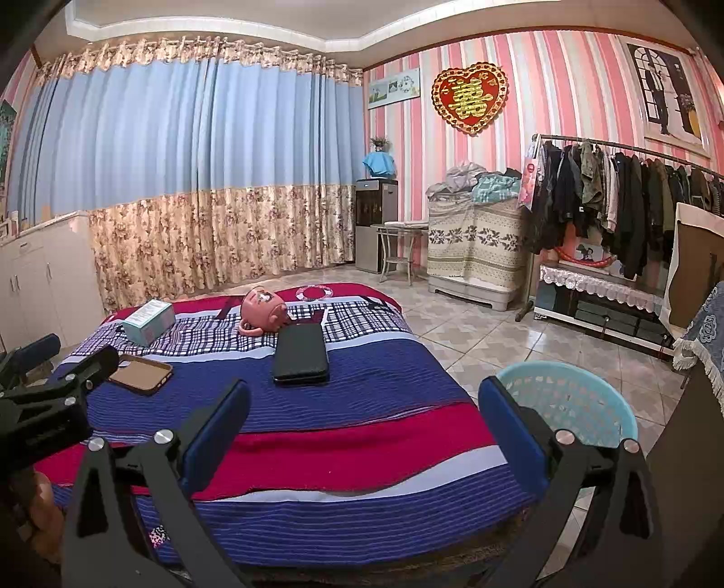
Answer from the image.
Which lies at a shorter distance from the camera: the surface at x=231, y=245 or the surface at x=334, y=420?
The surface at x=334, y=420.
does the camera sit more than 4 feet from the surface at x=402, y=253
Yes.
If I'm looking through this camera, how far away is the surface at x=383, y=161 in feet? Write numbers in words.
Nine feet.
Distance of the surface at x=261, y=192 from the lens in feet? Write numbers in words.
Eight feet.
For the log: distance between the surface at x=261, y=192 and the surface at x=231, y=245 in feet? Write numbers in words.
Two feet.
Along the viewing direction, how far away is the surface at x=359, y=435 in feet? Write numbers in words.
One foot.
